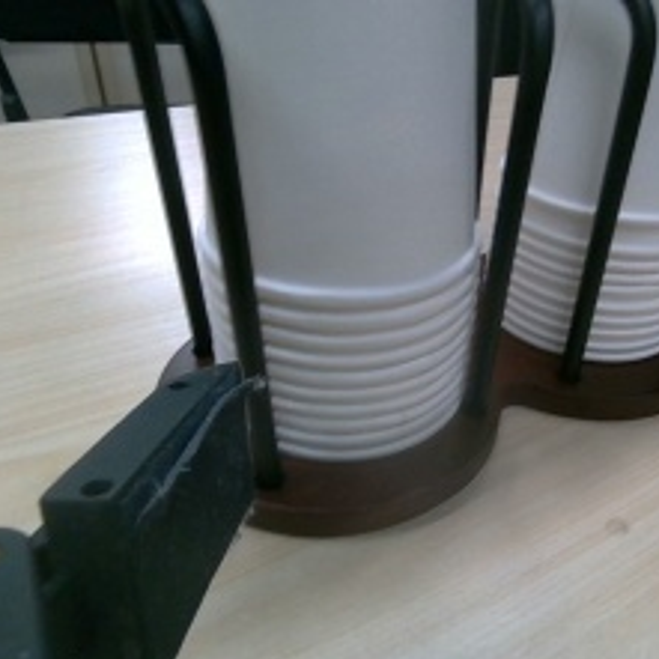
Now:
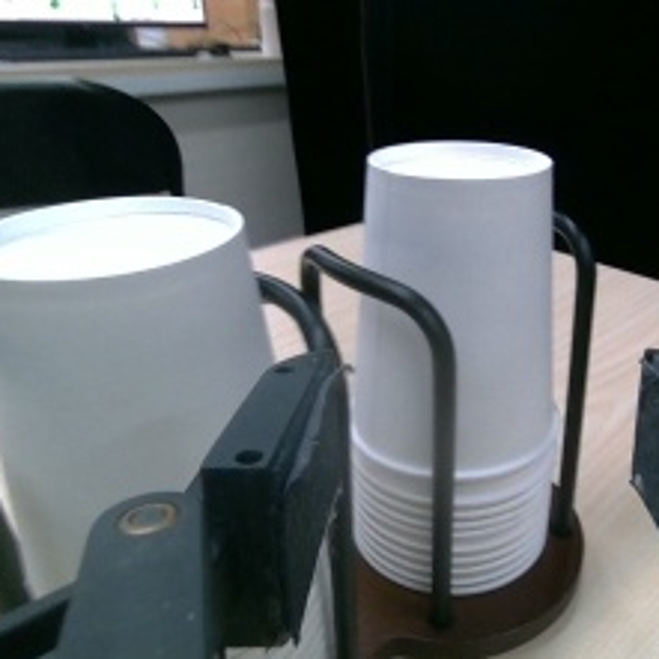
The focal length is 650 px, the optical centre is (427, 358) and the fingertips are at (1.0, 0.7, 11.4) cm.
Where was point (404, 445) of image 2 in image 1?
[571, 180]
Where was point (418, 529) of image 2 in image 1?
[566, 278]
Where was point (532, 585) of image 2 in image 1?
out of view
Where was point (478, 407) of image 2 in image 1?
out of view
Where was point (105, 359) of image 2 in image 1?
out of view
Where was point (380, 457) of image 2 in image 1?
[544, 196]
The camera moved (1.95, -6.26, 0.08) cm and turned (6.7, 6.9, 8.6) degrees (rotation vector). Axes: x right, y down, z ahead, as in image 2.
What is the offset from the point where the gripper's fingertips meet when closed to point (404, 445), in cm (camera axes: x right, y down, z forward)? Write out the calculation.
Match in image 1: (571, 180)
Lens distortion: small
Corrected for the turn = (571, 180) rotated by (-6.7, -6.9, -8.6) degrees = (467, 249)
Parallax in y = 249 - 445 = -196 px
Pixels from centre = 249 - 358 = -109 px
Depth = (focal length * move down - pixels from centre * move ahead) / parallax = (650 * (-6.26) - (-109) * 0.08) / (-196) = (-4069 - (-8.72)) / (-196) = -4060.28 / (-196) = 20.7 cm
Right of the camera = (x - centre x) * depth / focal length = (404 - 427) * 20.7 / 650 = -0.7 cm
Down from the camera = (y - centre y) * depth / focal length = (445 - 358) * 20.7 / 650 = 2.8 cm
Offset = (right, down, depth) - fingertips = (-0.7, 2.8, 20.7) - (1.0, 0.7, 11.4) = (-1.7, 2.1, 9.3) cm
Between the fingers? no
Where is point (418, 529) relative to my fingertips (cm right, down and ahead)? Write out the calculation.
Match in image 1: (566, 278)
Lens distortion: small
Corrected for the turn = (566, 278) rotated by (-6.7, -6.9, -8.6) degrees = (478, 341)
Parallax in y = 341 - 529 = -188 px
Pixels from centre = 341 - 358 = -17 px
Depth = (focal length * move down - pixels from centre * move ahead) / parallax = (650 * (-6.26) - (-17) * 0.08) / (-188) = (-4069 - (-1.36)) / (-188) = -4067.64 / (-188) = 21.6 cm
Right of the camera = (x - centre x) * depth / focal length = (418 - 427) * 21.6 / 650 = -0.3 cm
Down from the camera = (y - centre y) * depth / focal length = (529 - 358) * 21.6 / 650 = 5.7 cm
Offset = (right, down, depth) - fingertips = (-0.3, 5.7, 21.6) - (1.0, 0.7, 11.4) = (-1.3, 5.0, 10.2) cm
Between the fingers? no
